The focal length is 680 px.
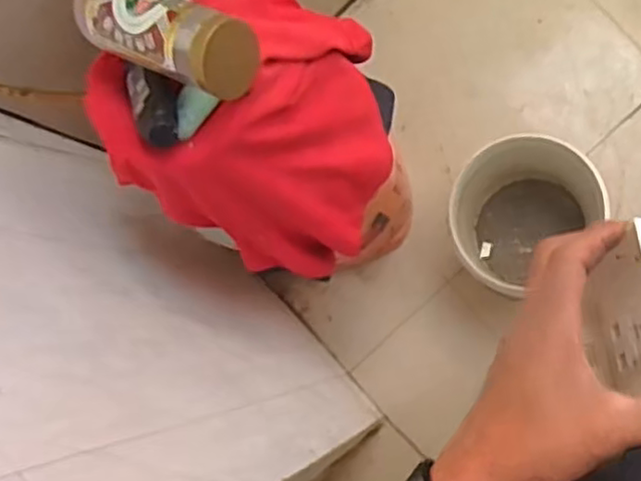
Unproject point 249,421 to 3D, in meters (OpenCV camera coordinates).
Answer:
(-0.089, 0.245, 0.934)

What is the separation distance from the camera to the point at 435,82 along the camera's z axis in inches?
59.05

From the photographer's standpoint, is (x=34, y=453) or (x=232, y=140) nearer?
(x=34, y=453)

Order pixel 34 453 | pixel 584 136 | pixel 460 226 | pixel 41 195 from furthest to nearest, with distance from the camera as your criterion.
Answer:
pixel 584 136 → pixel 460 226 → pixel 41 195 → pixel 34 453

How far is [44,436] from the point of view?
657 millimetres

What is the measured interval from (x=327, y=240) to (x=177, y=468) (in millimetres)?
415

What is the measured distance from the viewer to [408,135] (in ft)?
4.852

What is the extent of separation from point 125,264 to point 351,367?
54.9 centimetres

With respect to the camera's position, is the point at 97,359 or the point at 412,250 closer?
the point at 97,359

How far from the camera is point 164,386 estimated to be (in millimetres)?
861

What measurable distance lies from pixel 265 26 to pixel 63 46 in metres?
0.379

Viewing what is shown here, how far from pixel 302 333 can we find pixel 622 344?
3.540 feet

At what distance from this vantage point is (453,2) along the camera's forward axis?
148.8 centimetres

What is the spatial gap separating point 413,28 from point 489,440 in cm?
132.6

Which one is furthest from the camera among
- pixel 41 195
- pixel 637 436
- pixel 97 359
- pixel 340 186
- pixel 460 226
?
pixel 460 226

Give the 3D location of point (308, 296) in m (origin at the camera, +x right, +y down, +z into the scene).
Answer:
(-0.015, 0.125, 1.512)

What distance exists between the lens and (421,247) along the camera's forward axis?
1444mm

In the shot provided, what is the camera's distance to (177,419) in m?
0.821

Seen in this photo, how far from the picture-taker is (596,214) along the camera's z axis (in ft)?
3.620

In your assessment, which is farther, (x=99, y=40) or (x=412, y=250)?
(x=412, y=250)

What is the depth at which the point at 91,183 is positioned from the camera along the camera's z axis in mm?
1258

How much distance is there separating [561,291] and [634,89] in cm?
122.9

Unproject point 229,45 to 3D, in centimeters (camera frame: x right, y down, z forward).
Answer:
(-8.3, -19.7, 76.6)
